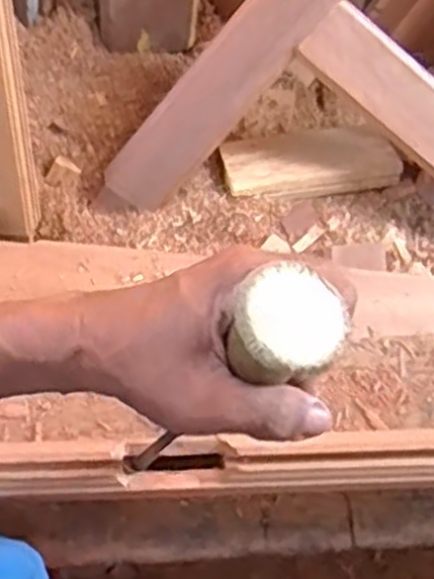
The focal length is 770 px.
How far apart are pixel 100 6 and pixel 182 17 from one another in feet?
0.378

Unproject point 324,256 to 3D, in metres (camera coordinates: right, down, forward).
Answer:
(0.134, -0.042, 0.972)

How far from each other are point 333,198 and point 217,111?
213mm

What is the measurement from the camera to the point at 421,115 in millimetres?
950

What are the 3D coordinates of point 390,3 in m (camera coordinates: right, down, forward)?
(0.236, -0.389, 1.026)

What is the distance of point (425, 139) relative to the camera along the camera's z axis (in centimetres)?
96.2

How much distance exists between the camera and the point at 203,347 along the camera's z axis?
33.1 cm

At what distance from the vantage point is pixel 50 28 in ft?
3.060

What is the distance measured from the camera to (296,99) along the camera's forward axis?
107.1 centimetres

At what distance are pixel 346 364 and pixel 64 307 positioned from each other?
39.9 centimetres

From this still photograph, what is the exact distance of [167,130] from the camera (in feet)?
3.045

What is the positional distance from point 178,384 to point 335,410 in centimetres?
39.5

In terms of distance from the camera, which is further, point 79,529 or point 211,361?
point 79,529

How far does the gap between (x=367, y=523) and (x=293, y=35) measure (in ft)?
1.739

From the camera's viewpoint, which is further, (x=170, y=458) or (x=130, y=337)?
(x=170, y=458)

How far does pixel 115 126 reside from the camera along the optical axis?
0.976 metres

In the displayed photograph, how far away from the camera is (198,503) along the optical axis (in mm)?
661

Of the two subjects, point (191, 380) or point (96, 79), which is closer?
point (191, 380)

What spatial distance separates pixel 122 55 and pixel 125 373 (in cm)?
74.5

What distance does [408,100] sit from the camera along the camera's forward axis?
0.942m

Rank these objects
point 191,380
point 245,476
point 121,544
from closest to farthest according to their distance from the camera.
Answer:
1. point 191,380
2. point 245,476
3. point 121,544

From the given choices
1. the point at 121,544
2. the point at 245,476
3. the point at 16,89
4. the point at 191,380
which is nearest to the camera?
the point at 191,380

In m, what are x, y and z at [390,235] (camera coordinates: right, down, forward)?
(0.227, -0.073, 1.023)
